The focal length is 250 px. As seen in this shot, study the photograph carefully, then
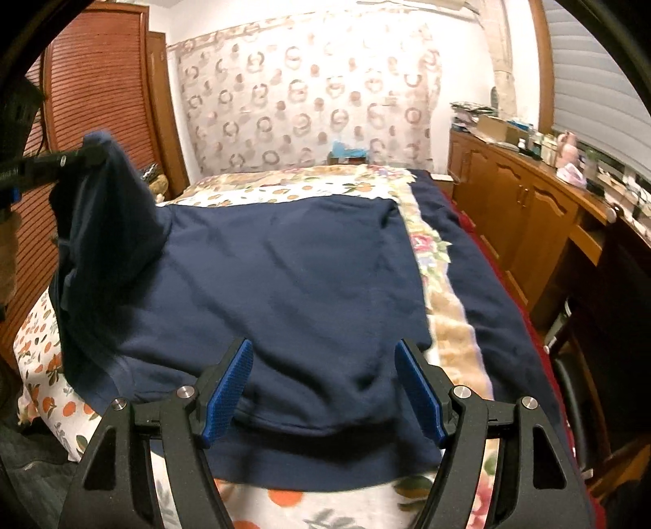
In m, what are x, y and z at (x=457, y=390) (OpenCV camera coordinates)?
(0.044, 0.037, 0.071)

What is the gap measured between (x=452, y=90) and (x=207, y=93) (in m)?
2.021

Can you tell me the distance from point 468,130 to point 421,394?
6.496 ft

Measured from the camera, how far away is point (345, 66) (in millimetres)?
1441

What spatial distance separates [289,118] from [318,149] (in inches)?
14.17

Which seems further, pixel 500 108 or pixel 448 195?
pixel 448 195

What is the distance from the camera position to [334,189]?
3.546 feet

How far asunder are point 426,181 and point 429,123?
2.987 ft

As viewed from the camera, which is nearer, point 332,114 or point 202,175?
point 332,114

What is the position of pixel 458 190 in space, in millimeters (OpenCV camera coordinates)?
(1037, -695, 1712)

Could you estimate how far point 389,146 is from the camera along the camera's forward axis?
5.868 ft

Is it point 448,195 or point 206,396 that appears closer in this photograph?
point 206,396

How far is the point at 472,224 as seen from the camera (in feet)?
5.064

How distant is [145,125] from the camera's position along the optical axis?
938mm

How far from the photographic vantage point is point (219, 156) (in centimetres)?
198.1

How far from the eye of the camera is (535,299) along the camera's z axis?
2.966 ft

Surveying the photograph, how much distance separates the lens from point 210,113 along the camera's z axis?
1.708 meters
